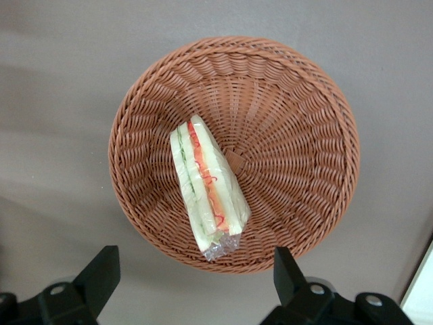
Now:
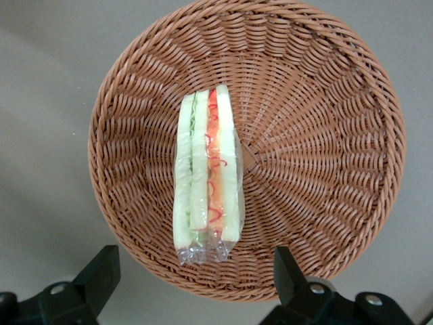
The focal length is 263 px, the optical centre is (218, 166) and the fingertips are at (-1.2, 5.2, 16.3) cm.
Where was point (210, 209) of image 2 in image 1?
[215, 216]
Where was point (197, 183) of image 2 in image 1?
[200, 201]
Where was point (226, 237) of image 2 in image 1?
[232, 232]
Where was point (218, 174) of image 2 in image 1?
[213, 189]
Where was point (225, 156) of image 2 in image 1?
[214, 173]
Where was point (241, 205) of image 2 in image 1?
[239, 200]
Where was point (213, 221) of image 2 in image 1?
[220, 225]
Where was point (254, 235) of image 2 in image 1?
[263, 211]
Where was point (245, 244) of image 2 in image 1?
[255, 220]
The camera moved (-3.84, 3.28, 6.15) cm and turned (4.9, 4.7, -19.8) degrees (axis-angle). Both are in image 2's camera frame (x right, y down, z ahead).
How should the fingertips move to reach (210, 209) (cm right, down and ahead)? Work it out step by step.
In image 1: (215, 216)
Lens distortion: small
With the camera's turn undone = (215, 216) rotated by (-4.9, -4.7, 19.8) degrees = (172, 232)
Shift in x = 172 − 210 = -38 px
Pixels from centre = 172 − 218 = -46 px
Depth = (focal length × move right − pixels from centre × move ahead) / shift = (263 × (-3.84) − (-46) × 6.15) / (-38) = (-1009.92 − (-282.9)) / (-38) = -727.02 / (-38) = 19.1 cm
Right of the camera = (x − centre x) × depth / focal length = (210 − 218) × 19.1 / 263 = -0.6 cm
Down from the camera = (y − centre y) × depth / focal length = (209 − 166) × 19.1 / 263 = 3.1 cm
From the fingertips = (right, down, depth) − fingertips = (-0.6, 3.1, 19.1) − (-1.2, 5.2, 16.3) = (0.6, -2.1, 2.8) cm
Between the fingers? no
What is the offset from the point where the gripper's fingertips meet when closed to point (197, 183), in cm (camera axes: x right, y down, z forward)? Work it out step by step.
In image 1: (200, 201)
Lens distortion: small
With the camera's turn undone = (200, 201) rotated by (-4.9, -4.7, 19.8) degrees = (163, 212)
Shift in x = 163 − 197 = -34 px
Pixels from centre = 163 − 218 = -55 px
Depth = (focal length × move right − pixels from centre × move ahead) / shift = (263 × (-3.84) − (-55) × 6.15) / (-34) = (-1009.92 − (-338.25)) / (-34) = -671.67 / (-34) = 19.8 cm
Right of the camera = (x − centre x) × depth / focal length = (197 − 218) × 19.8 / 263 = -1.6 cm
Down from the camera = (y − centre y) × depth / focal length = (183 − 166) × 19.8 / 263 = 1.3 cm
From the fingertips = (right, down, depth) − fingertips = (-1.6, 1.3, 19.8) − (-1.2, 5.2, 16.3) = (-0.4, -3.9, 3.5) cm
Between the fingers? no
